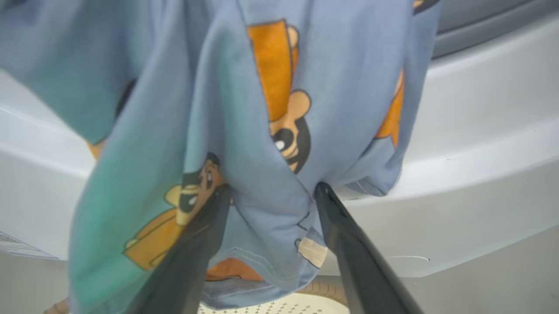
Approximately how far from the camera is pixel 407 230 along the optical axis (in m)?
0.158

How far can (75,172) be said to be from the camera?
4.31 inches

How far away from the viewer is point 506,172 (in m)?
0.109

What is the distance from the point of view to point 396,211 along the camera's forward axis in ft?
0.454

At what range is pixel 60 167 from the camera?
106mm

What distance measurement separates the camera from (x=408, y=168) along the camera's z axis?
0.118 m

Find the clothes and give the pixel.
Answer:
[244,131]

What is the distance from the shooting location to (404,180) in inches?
4.84

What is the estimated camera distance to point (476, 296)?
0.322m
